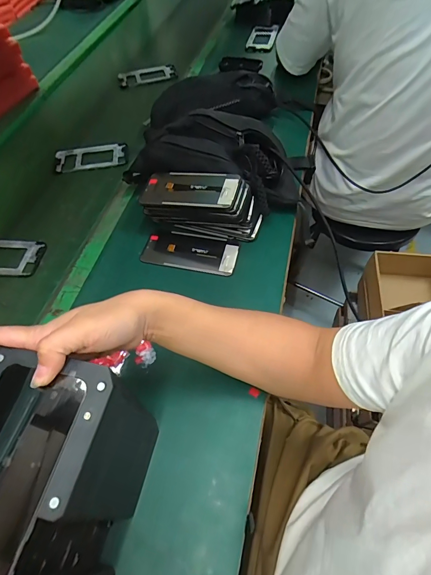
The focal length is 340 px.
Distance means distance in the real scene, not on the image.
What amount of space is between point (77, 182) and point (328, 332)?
1.905 feet

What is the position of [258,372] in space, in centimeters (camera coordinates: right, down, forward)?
(4.9, 9.6, 37.9)

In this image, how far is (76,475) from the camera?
231 millimetres

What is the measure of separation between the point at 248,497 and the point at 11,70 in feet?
3.38

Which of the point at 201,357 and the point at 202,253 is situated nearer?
the point at 201,357

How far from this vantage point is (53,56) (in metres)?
1.04

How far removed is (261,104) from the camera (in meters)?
0.73

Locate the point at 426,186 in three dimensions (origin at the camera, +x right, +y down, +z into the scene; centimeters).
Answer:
(51.0, -24.3, 81.2)

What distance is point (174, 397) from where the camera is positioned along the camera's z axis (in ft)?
1.42

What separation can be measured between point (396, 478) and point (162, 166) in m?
0.54

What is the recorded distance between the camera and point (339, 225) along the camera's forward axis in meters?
0.97

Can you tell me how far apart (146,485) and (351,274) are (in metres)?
1.36

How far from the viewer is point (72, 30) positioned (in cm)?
110.2

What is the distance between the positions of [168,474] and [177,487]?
0.02 m

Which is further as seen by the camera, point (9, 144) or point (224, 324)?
point (9, 144)

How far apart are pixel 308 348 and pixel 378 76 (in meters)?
0.61

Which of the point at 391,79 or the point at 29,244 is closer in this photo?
the point at 29,244

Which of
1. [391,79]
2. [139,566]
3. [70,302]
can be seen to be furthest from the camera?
[391,79]

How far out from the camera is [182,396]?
434 mm

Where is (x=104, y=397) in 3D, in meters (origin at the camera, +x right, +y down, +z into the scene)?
(-0.085, 0.084, 0.256)

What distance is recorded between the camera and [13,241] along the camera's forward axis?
60.7 centimetres

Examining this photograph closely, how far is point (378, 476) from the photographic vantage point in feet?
0.87

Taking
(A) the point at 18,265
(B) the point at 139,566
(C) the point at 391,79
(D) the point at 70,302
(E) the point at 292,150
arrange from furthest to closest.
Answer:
1. (E) the point at 292,150
2. (C) the point at 391,79
3. (A) the point at 18,265
4. (D) the point at 70,302
5. (B) the point at 139,566
